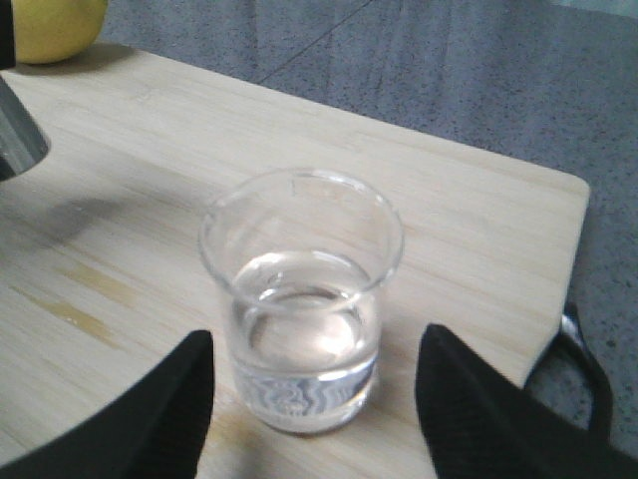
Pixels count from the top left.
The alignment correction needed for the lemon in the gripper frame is 155 mm left and 78 mm up.
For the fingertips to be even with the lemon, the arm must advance 215 mm.
